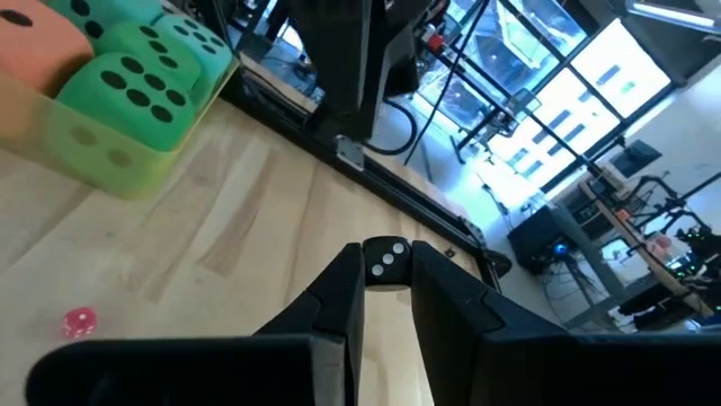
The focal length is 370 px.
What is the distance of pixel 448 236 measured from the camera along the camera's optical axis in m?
0.654

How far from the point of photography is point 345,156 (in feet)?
1.899

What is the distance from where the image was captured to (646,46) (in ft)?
13.456

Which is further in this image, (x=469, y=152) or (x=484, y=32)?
(x=469, y=152)

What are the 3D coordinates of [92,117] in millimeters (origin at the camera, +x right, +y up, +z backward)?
(-189, 59, -259)

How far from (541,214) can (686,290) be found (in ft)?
3.833

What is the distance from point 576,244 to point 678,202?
3.788ft

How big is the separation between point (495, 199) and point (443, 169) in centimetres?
76.0

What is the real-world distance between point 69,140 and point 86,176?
1.34 inches

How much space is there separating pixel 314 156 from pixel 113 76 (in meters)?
0.322

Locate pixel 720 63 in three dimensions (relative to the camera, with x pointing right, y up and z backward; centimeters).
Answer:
(402.0, 152.2, -403.6)

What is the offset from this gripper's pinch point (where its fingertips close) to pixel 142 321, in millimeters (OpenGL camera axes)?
(-161, -66, -144)

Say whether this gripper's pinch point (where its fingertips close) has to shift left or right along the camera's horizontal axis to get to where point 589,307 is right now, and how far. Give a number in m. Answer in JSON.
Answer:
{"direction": "right", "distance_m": 1.896}

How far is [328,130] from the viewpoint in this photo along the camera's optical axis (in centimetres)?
55.8

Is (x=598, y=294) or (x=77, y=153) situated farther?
(x=598, y=294)

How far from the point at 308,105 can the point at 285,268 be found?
0.372m

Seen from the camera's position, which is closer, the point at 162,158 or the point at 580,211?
the point at 162,158

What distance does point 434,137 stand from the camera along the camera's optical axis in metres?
4.589

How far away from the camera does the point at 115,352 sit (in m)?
0.034

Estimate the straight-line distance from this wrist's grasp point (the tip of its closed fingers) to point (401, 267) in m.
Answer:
0.007

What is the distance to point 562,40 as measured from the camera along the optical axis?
164.92 inches

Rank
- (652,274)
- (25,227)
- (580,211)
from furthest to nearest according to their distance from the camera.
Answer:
(580,211), (652,274), (25,227)

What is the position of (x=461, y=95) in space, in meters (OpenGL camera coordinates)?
(1.295, 1.328, -4.587)

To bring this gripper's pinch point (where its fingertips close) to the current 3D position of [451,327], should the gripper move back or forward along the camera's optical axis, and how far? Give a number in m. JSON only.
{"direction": "back", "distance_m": 0.039}

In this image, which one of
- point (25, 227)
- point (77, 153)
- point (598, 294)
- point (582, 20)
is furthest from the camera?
point (582, 20)

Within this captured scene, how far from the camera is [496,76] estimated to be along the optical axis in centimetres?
445.5

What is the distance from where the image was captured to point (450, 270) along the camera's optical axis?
85mm
